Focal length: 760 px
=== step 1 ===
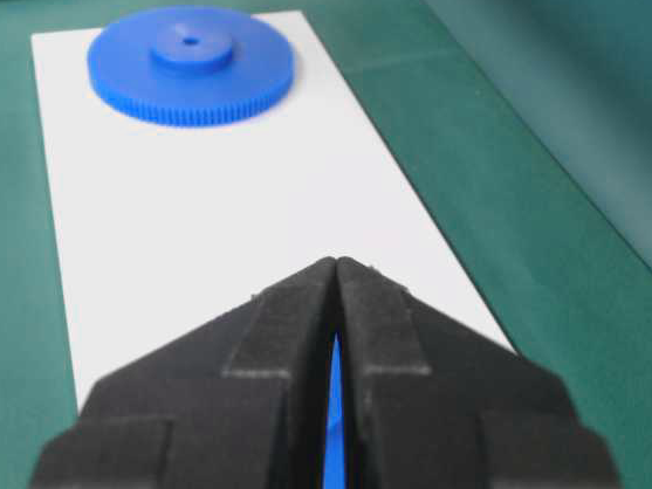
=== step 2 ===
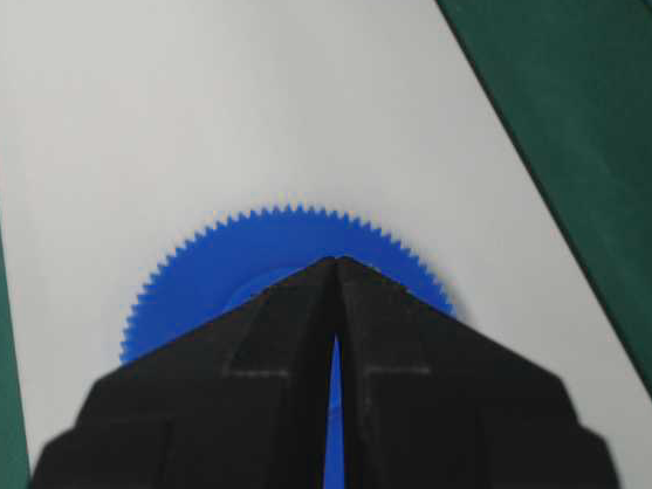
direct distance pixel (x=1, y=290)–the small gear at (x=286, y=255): 12.0 centimeters
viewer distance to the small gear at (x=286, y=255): 31.5 centimeters
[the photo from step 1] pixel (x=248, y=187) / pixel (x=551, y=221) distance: 16.0 centimeters
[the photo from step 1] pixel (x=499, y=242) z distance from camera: 38.9 centimeters
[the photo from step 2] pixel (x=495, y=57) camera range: 38.9 centimeters
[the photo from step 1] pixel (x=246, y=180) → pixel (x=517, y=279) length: 14.4 centimeters
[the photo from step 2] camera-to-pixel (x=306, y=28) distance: 39.5 centimeters
